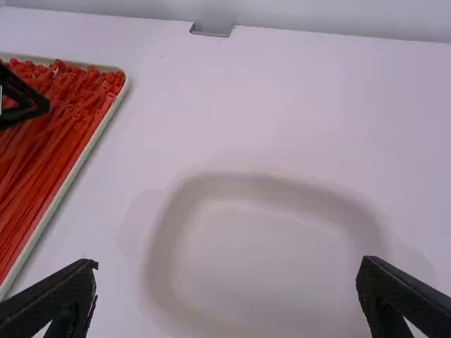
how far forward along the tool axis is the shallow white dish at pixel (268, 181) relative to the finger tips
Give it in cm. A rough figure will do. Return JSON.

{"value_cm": 15}

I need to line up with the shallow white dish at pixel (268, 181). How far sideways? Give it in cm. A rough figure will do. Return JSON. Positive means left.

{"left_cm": -4}

